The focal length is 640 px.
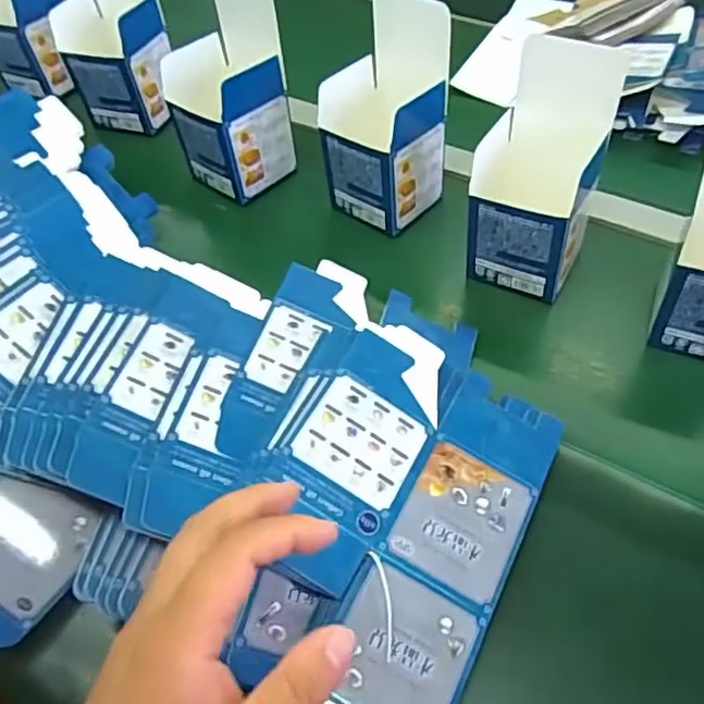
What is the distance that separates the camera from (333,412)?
16.32 inches

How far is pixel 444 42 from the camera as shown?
0.527m

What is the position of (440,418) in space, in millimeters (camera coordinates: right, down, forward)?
(61, 45, 434)

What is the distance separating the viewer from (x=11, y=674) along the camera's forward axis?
39.7 centimetres

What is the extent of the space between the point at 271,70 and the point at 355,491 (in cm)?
41.2

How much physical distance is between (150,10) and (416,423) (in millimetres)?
560

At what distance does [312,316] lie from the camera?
1.558ft

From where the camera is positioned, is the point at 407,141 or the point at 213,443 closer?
the point at 213,443

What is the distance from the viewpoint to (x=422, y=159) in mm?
580

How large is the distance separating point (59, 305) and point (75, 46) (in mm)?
405

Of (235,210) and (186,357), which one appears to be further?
(235,210)

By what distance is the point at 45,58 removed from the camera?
78.8 cm

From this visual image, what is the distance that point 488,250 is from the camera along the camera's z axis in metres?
0.538

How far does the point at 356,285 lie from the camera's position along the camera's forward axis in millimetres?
505

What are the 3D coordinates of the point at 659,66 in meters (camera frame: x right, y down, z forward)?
(0.325, -0.301, 0.651)

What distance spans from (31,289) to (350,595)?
0.980 feet

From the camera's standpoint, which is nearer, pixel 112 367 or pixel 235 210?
pixel 112 367

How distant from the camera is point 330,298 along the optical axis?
0.488 metres

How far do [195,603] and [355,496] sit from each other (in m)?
0.161

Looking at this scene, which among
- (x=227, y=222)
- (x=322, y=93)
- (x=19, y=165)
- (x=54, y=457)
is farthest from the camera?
(x=227, y=222)

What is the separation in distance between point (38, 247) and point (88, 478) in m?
0.185

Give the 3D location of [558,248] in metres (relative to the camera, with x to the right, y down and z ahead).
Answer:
(0.164, -0.082, 0.495)

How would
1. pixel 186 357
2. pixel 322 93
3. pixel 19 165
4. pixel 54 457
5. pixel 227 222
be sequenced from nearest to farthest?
pixel 54 457, pixel 186 357, pixel 19 165, pixel 322 93, pixel 227 222
